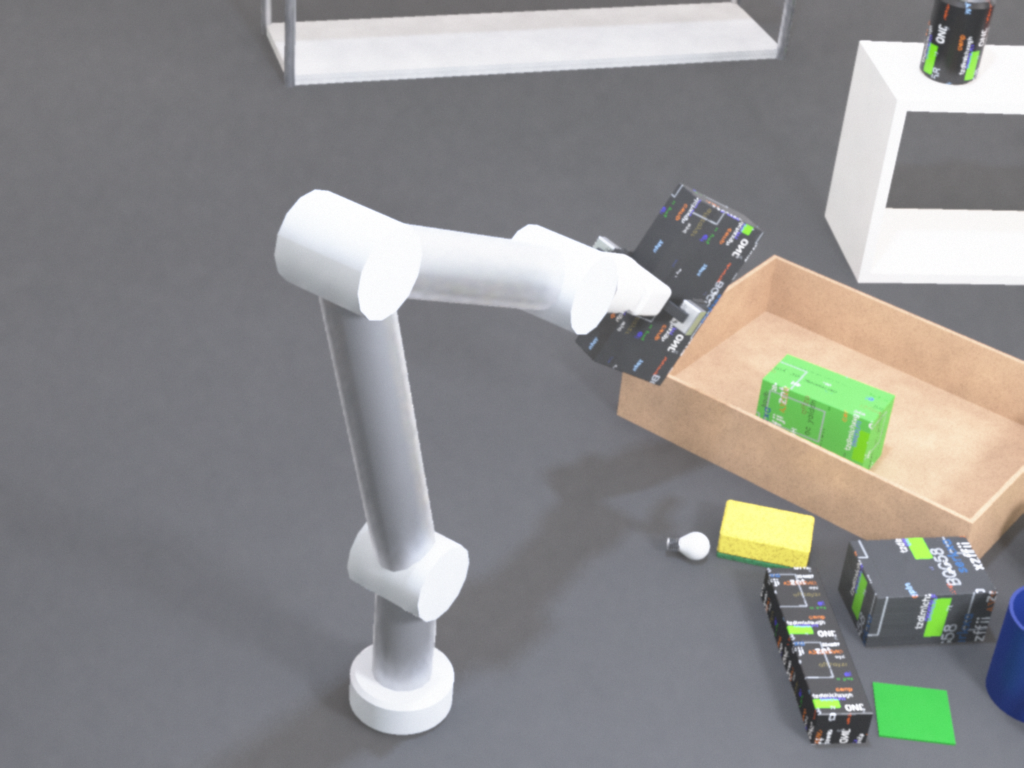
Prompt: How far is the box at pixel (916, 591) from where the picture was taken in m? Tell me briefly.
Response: From where the picture was taken, the box at pixel (916, 591) is about 1.58 metres away.

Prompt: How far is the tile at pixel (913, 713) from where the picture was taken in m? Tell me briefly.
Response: From where the picture was taken, the tile at pixel (913, 713) is about 1.54 metres away.

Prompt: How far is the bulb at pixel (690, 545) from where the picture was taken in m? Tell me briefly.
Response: From where the picture was taken, the bulb at pixel (690, 545) is about 1.67 metres away.

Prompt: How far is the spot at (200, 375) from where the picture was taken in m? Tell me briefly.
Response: From where the picture was taken, the spot at (200, 375) is about 1.88 metres away.

